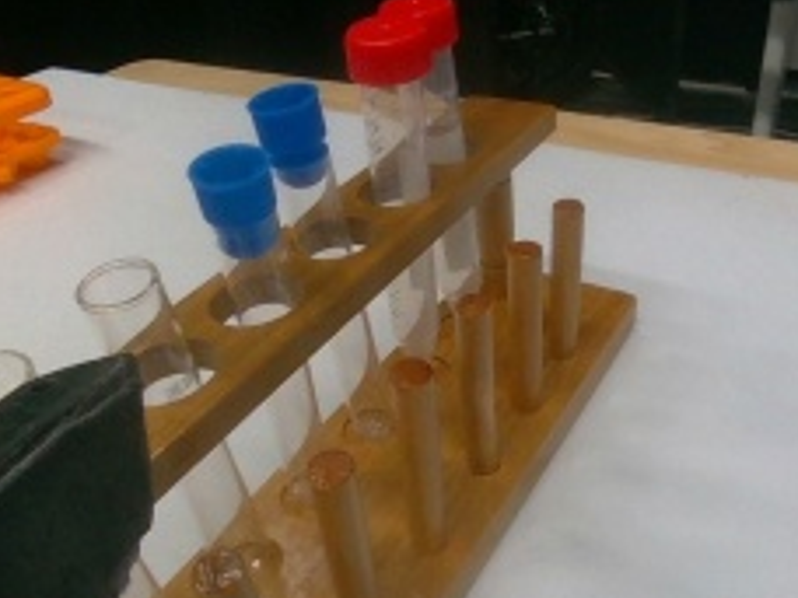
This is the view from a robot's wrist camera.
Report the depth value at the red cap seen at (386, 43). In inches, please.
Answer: 7 inches
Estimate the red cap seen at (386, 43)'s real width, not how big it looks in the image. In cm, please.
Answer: 2 centimeters
